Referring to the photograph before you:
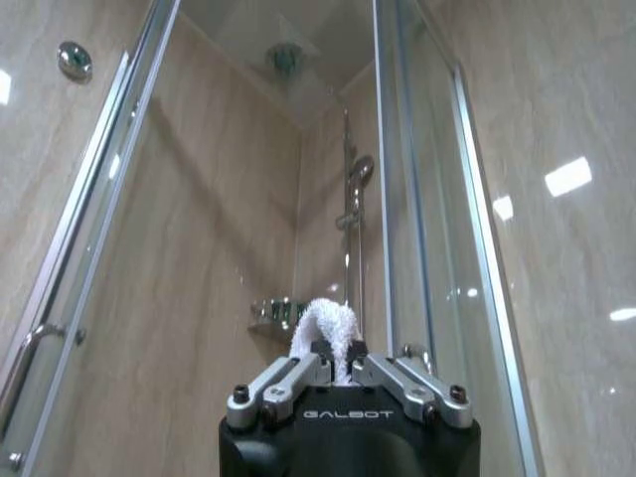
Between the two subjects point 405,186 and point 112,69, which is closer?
point 405,186

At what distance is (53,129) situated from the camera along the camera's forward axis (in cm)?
99.2

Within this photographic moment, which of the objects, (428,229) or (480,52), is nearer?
(428,229)

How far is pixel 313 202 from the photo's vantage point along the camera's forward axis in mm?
1622

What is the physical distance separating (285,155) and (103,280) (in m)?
1.01

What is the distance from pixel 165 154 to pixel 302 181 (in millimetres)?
709

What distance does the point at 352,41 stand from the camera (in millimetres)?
1514

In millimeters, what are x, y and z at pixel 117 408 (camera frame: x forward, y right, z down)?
(930, -584, 357)

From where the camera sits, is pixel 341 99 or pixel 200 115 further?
pixel 341 99

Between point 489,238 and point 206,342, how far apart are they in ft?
3.19

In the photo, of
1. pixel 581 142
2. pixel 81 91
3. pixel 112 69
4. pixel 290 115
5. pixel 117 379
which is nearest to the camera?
pixel 581 142

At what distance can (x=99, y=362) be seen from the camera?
3.035 feet

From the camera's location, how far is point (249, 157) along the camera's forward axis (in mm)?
1551

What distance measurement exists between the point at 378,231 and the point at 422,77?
1.504 feet

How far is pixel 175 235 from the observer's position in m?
1.19

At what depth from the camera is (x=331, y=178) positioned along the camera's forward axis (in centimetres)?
157.2

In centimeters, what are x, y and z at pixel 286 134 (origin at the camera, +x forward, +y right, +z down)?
(178.5, -18.3, -45.5)

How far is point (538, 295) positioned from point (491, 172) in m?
0.32

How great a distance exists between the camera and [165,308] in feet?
3.61

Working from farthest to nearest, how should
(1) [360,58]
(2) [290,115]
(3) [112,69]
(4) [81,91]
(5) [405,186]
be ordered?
(2) [290,115], (1) [360,58], (3) [112,69], (4) [81,91], (5) [405,186]

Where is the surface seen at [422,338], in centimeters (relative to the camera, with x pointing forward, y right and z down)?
(53.6, 17.1, 11.7)

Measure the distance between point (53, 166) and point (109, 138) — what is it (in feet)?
1.56

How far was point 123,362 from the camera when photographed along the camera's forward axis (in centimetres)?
96.9
